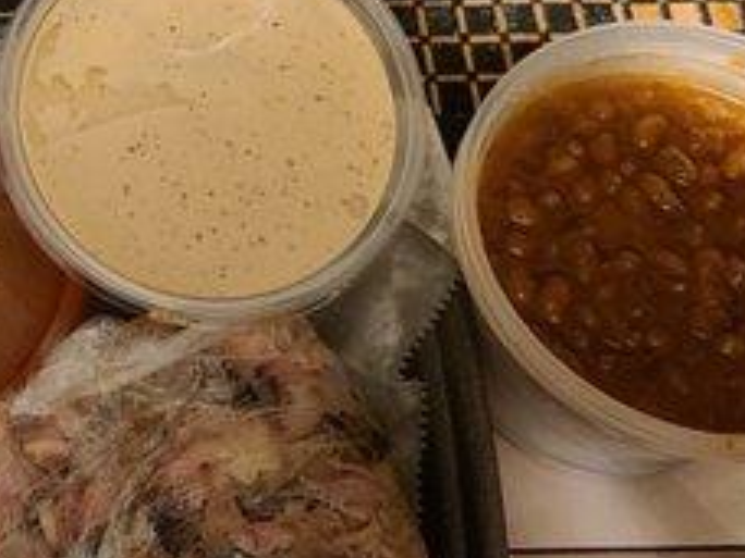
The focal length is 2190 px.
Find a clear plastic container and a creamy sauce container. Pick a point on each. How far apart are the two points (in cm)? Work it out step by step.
Clear plastic container: at (374, 31), depth: about 57.1 cm
Creamy sauce container: at (210, 119), depth: about 56.1 cm
Difference across the image: about 4.9 cm
Depth difference = 57.1 - 56.1 = 1.0 cm
Straight-line distance = sqrt(difference across the image^2 + depth difference^2) = sqrt(4.9^2 + 1.0^2) = 5.0 cm
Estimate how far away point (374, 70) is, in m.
0.568
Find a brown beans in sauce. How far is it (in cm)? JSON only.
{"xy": [681, 252], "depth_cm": 57.8}
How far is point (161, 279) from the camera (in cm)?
54.5
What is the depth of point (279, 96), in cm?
56.5
